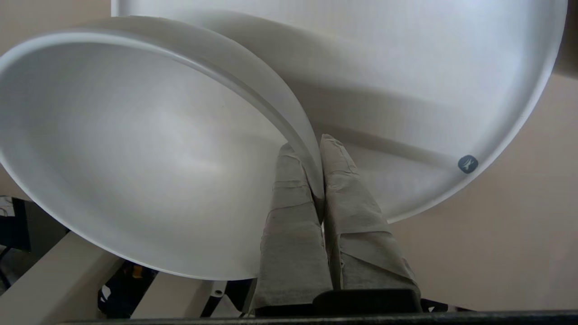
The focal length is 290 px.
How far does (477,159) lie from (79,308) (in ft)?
1.222

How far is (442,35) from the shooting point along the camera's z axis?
0.529 feet

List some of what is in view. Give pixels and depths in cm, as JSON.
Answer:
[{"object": "flat white round plate", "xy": [406, 90], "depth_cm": 18.2}, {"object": "deep white round bowl", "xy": [135, 148], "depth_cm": 15.5}]

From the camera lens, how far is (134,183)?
0.157 metres

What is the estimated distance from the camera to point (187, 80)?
144mm

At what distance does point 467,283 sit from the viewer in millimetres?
283

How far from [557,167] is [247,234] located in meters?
0.218

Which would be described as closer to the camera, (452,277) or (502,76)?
(502,76)

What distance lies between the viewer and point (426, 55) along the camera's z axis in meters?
0.169

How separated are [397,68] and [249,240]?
5.24 inches

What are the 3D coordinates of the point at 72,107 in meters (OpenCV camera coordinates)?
(-0.095, -0.025, 0.127)

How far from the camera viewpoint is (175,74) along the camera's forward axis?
141 millimetres

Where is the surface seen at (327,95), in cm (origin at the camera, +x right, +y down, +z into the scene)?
(2.5, -4.6, 19.2)

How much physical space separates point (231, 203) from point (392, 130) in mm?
118

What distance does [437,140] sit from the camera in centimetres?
19.7

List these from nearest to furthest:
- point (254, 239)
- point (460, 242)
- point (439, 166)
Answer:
point (254, 239) → point (439, 166) → point (460, 242)

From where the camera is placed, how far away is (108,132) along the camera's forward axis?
0.144 metres

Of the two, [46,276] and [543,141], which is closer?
[543,141]
